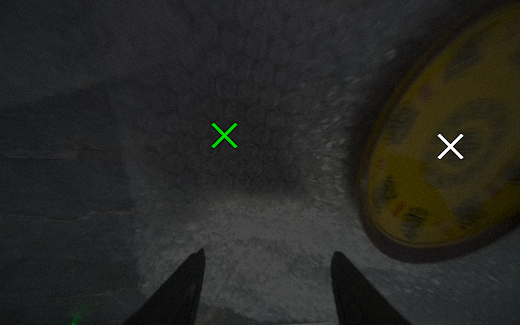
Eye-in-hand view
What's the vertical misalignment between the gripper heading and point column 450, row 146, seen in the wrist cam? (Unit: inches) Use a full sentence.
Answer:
In the gripper frame, the vertical correction needed to align with point column 450, row 146 is 1.8 inches up.
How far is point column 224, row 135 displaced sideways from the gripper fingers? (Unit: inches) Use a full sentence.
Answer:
The lateral move that lines the hand up with point column 224, row 135 is 0.8 inches left.
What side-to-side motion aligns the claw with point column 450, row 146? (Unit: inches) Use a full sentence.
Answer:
For the fingers to line up with point column 450, row 146, the hand should shift 4.5 inches right.
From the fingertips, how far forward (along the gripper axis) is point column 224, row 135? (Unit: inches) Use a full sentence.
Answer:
The gripper's remaining advance to be level with point column 224, row 135 is 1.3 inches.
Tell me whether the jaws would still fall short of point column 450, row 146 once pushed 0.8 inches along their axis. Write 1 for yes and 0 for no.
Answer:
1
